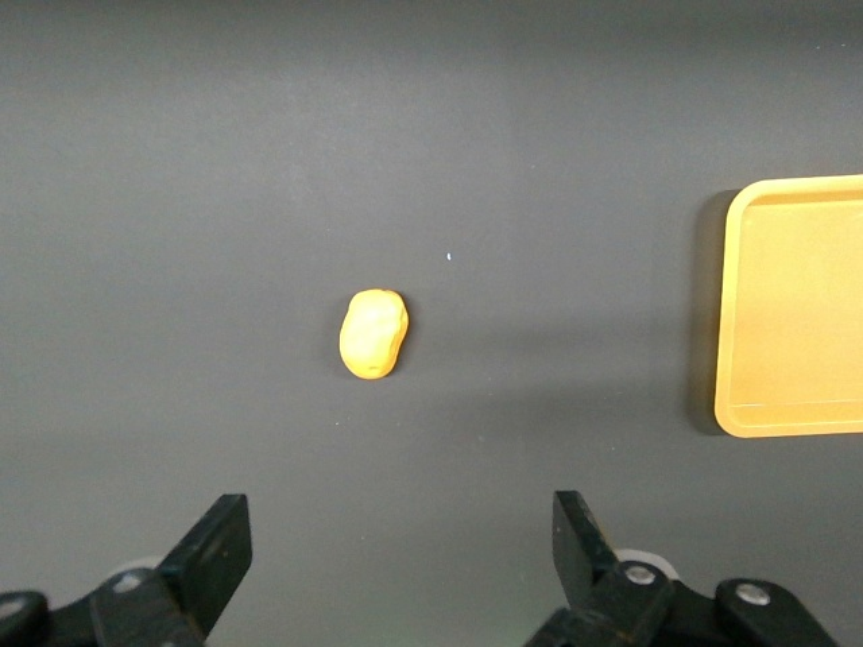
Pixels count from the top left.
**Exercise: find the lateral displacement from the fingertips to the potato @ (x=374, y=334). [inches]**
2 inches to the left

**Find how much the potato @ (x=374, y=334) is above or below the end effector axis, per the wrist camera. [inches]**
1 inch up

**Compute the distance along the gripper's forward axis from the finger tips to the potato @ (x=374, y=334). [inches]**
14 inches

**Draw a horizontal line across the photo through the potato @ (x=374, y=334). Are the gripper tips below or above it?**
below

